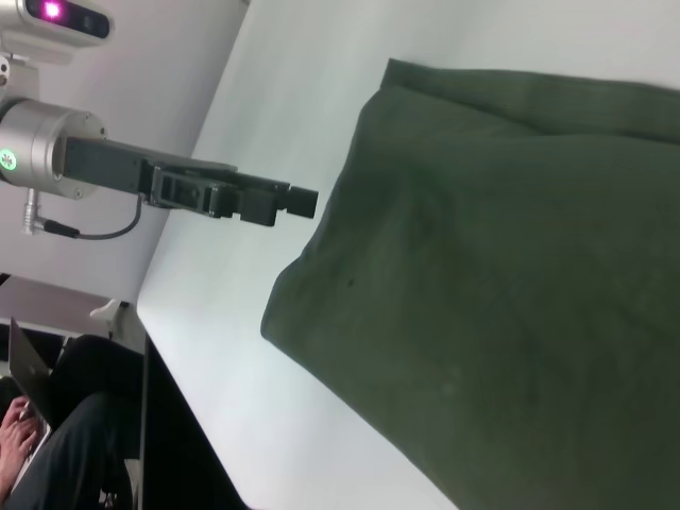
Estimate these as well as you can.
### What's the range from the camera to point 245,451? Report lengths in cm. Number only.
48.8

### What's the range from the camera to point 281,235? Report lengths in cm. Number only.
54.1

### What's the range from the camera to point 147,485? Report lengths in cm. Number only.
65.8

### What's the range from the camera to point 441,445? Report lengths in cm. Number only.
31.0

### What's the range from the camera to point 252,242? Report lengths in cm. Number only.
58.1

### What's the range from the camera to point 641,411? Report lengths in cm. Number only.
25.1

